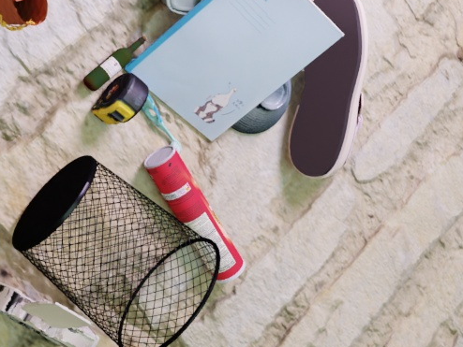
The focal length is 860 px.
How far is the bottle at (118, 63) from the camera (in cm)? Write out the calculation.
Edge pixels: (86, 88), (146, 38)
Actual span across the line of sight ~ 10.5 cm
Span in the image = sqrt((146 - 86)**2 + (88 - 38)**2) = 78 px
Distance = focal length * actual span / span in the image = 860 * 10.5 / 78 = 115.8 cm
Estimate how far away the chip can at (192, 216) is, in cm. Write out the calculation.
Edge pixels: (154, 150), (233, 279)
Actual span across the line of sight ~ 21.5 cm
Span in the image = sqrt((233 - 154)**2 + (279 - 150)**2) = 151 px
Distance = focal length * actual span / span in the image = 860 * 21.5 / 151 = 122.5 cm
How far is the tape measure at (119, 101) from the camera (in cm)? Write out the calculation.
Edge pixels: (139, 78), (100, 120)
Actual span across the line of sight ~ 7.7 cm
Span in the image = sqrt((139 - 100)**2 + (120 - 78)**2) = 57 px
Distance = focal length * actual span / span in the image = 860 * 7.7 / 57 = 116.2 cm
